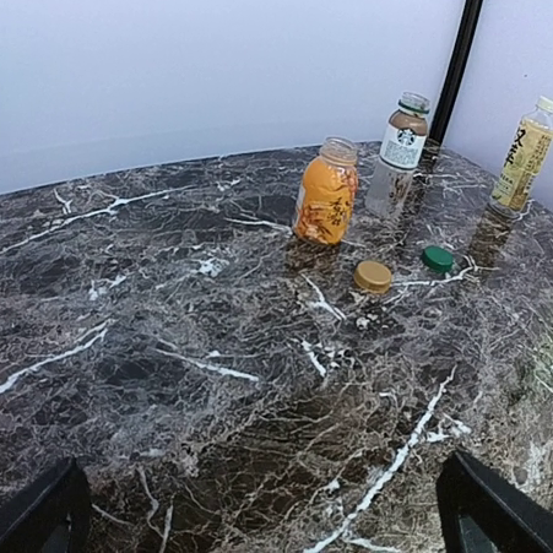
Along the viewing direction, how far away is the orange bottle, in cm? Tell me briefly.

Close to 43 cm.

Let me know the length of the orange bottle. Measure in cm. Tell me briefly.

around 12 cm

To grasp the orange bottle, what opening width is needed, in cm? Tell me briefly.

6 cm

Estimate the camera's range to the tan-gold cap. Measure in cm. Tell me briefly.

Roughly 43 cm.

